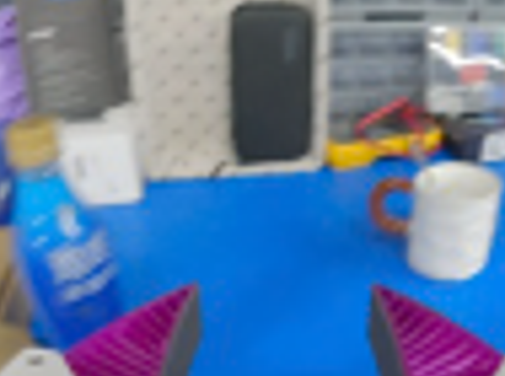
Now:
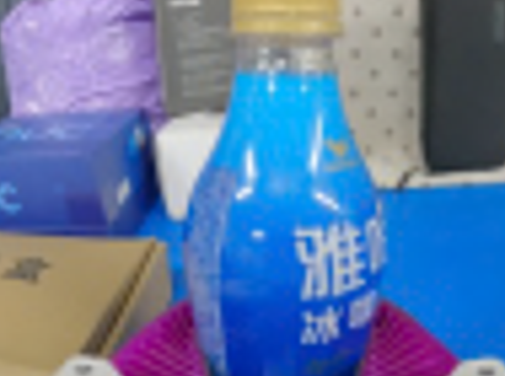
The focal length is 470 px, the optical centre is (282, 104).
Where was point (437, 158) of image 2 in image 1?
[246, 150]
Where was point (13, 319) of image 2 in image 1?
out of view
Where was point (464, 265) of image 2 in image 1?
[250, 240]
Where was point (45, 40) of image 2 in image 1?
out of view
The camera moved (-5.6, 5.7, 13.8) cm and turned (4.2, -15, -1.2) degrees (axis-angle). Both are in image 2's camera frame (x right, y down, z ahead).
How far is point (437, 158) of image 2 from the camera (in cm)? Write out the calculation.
In image 1: (246, 150)
Lens distortion: too large to triangulate
Depth ≈ 48.9 cm
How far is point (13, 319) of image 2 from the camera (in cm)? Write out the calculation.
In image 1: out of view, so can't triangulate
Depth ≈ 20.2 cm
